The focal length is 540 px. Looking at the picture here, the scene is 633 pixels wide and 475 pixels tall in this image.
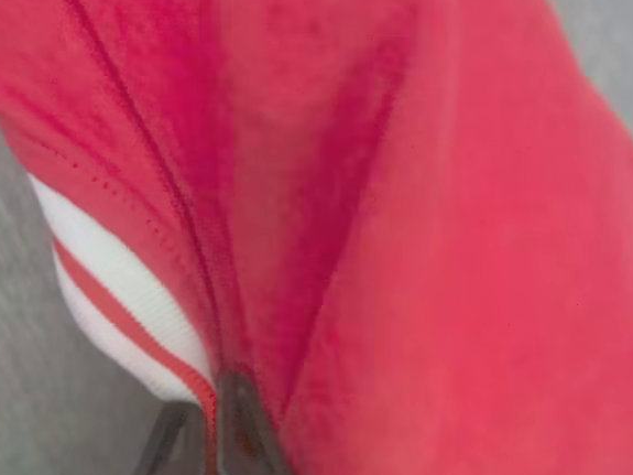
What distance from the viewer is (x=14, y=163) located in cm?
10.7

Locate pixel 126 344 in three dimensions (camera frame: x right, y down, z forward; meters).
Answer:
(-0.033, 0.019, 0.090)

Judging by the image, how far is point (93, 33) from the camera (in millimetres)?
96

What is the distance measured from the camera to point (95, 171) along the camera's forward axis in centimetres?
9.5

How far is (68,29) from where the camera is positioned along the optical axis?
9.5cm

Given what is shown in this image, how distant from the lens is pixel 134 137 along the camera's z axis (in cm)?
9.7

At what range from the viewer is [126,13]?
9.6cm

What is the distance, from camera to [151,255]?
0.310 feet

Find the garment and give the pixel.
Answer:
[428,228]

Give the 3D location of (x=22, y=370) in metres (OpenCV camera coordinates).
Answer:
(-0.060, 0.027, 0.101)

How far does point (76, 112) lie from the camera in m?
0.095
